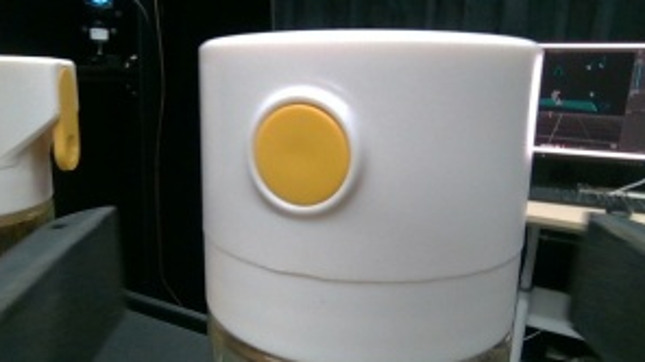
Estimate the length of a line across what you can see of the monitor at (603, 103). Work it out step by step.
Physical size ~ 34.2 cm
Edge pixels: (599, 159), (609, 43)
Size in pixels = sqrt((609 - 599)**2 + (159 - 43)**2) = 116 px
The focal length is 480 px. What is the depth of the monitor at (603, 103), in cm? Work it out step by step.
Distance from the camera = focal length * physical size / size in pixels = 480 * 34.2 / 116 = 141.5 cm
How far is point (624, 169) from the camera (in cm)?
145.9
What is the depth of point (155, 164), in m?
1.338
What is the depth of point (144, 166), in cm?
132.9
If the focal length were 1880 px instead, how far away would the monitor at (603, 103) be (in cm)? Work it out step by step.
Distance from the camera = focal length * physical size / size in pixels = 1880 * 34.2 / 116 = 554.3 cm
